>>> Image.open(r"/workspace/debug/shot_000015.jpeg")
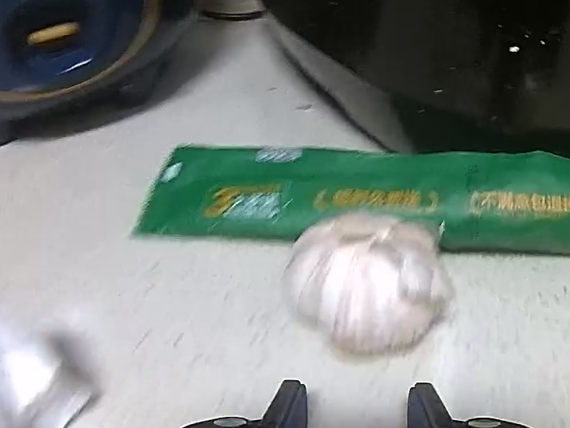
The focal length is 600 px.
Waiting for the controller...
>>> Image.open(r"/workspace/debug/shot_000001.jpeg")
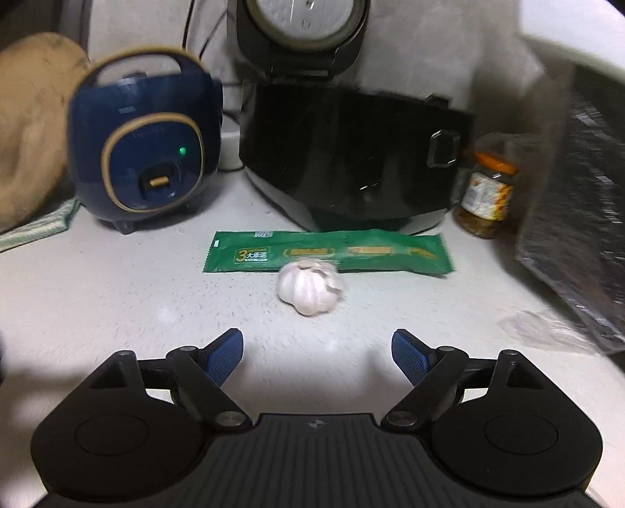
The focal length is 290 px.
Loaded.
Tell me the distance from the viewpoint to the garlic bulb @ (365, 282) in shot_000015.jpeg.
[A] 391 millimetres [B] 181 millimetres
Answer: B
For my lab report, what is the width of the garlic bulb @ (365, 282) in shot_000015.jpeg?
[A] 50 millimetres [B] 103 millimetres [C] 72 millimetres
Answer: A
